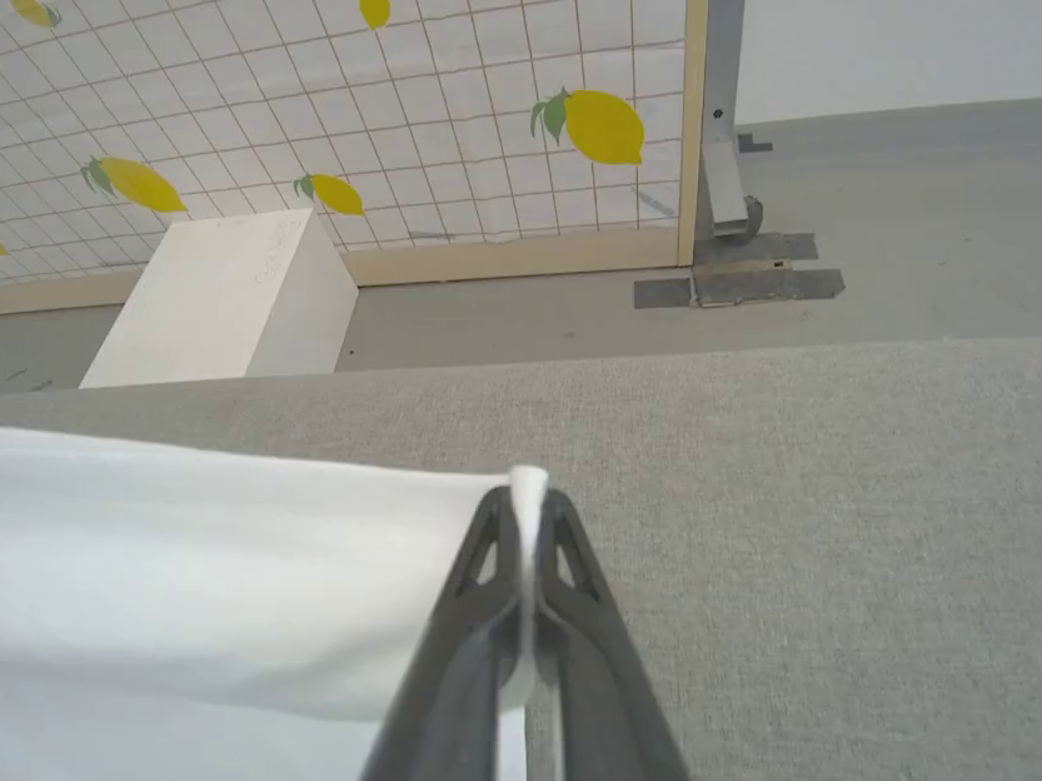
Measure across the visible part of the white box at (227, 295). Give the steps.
Physical span ≈ 29.3 cm
Endpoints: (127, 302), (356, 288)
Apparent span = √((356 − 127)² + (302 − 288)²) = 229 px
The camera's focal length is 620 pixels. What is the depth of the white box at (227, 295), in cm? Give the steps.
Depth = focal length × physical span / apparent span = 620 × 29.3 / 229 = 79.3 cm
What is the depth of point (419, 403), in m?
0.315
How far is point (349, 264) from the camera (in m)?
0.880
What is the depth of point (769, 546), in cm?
23.3
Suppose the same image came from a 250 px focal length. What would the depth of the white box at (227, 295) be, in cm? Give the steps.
Depth = focal length × physical span / apparent span = 250 × 29.3 / 229 = 32.0 cm
